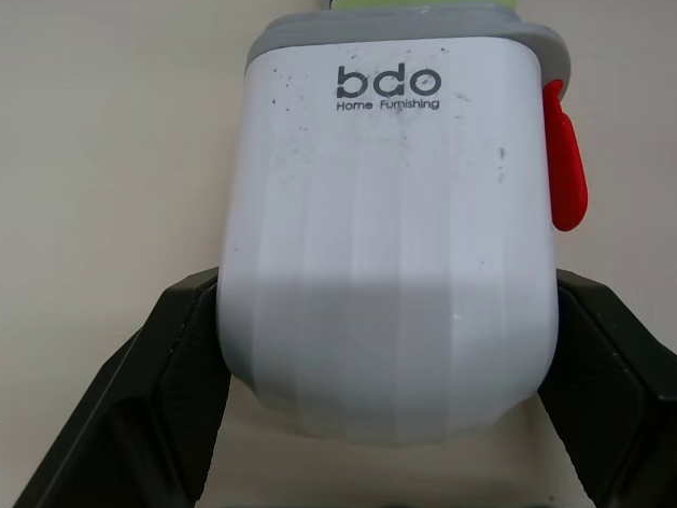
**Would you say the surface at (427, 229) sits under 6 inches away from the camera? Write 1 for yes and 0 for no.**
1

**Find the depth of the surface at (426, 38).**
3.1 inches.

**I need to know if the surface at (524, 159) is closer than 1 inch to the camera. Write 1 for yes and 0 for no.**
0

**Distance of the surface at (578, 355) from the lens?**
Depth: 2.8 inches.

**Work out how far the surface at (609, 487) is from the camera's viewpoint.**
I'd estimate 2.6 inches.

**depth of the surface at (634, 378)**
Roughly 2.3 inches from the viewpoint.

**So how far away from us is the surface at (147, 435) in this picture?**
About 2.4 inches from the camera.

